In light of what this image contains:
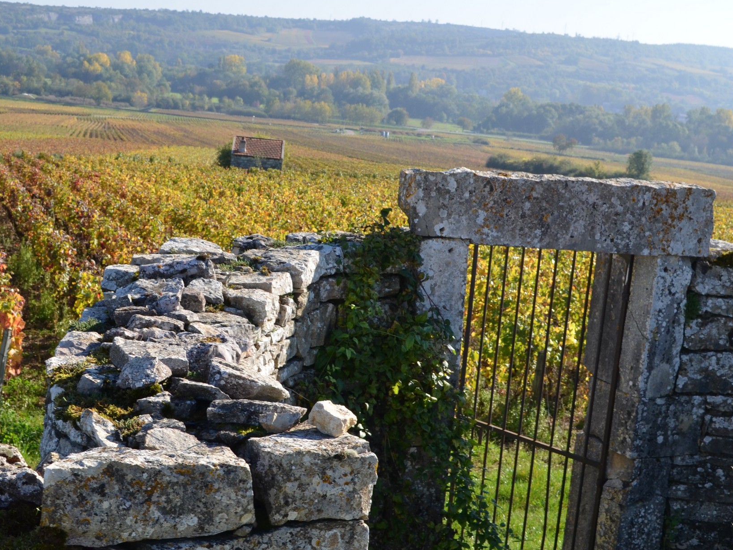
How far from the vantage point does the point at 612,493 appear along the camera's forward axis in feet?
19.1

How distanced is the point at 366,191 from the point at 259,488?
30.9 m

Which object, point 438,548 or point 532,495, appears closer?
point 438,548

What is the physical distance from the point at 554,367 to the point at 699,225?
5.26 metres

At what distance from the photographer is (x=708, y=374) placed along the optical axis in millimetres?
5879

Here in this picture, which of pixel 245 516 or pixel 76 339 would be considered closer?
pixel 245 516

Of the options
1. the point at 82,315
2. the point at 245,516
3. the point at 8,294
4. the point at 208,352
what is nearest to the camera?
the point at 245,516

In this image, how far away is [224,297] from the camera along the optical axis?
4.69 meters

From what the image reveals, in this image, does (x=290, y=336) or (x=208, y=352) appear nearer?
(x=208, y=352)

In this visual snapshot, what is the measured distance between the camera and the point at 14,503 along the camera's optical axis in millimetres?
2557

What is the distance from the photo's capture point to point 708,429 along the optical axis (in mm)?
5921

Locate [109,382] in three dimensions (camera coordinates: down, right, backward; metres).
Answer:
(0.45, -1.07, -3.36)

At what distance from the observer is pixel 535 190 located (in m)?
5.54

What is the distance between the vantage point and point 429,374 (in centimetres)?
547

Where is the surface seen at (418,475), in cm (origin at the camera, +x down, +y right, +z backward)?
(138, 36, -563)

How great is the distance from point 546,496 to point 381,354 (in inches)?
56.8

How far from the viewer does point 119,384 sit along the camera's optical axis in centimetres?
328

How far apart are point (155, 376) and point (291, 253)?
2.34m

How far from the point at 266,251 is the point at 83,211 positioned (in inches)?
533

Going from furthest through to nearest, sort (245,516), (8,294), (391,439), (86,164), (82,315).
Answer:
1. (86,164)
2. (8,294)
3. (391,439)
4. (82,315)
5. (245,516)

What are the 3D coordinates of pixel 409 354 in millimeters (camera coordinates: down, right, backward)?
(530, 282, -5430)

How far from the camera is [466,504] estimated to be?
5.38 meters

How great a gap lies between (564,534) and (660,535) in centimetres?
66
